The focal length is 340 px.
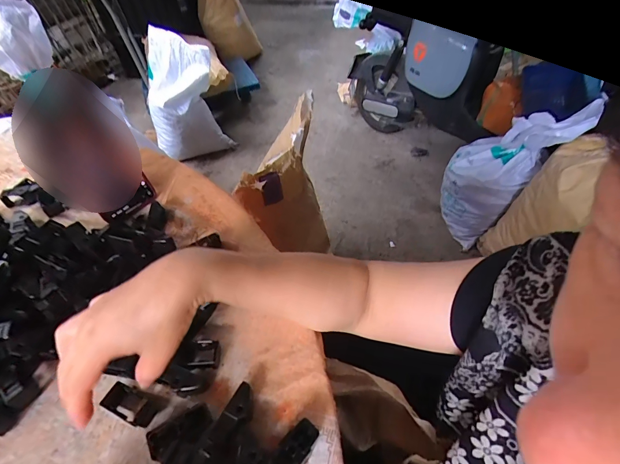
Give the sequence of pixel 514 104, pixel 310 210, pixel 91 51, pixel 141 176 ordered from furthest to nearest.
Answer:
pixel 91 51, pixel 514 104, pixel 310 210, pixel 141 176

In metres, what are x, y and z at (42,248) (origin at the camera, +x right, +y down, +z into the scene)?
(-0.278, 0.017, 0.360)

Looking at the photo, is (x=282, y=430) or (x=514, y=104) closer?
(x=282, y=430)

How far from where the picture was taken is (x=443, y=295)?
31.1 cm

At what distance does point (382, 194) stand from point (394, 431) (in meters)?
1.09

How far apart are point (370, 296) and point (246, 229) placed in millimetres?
182

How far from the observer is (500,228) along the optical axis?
1.28m

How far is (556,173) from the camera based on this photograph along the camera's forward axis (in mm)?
1098

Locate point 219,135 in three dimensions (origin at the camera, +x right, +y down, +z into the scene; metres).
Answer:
(-0.376, -0.401, 1.427)

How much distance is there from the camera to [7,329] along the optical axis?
315 mm

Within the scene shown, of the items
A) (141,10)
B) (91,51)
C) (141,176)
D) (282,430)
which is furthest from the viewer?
(91,51)

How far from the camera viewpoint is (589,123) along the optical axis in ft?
3.60

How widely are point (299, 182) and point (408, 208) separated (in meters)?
0.81

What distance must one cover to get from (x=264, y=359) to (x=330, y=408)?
0.250 ft

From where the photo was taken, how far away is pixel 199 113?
1.31 meters

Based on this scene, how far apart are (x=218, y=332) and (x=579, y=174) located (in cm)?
119.0

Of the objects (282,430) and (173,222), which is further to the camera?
(173,222)

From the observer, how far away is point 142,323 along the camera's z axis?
0.798 feet

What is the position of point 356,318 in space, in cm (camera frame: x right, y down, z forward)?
(4.7, 8.8, 34.9)

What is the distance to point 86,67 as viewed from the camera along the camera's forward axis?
1680 millimetres

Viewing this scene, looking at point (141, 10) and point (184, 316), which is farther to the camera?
point (141, 10)

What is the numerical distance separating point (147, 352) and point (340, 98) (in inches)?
54.48

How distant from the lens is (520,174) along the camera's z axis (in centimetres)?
128.6
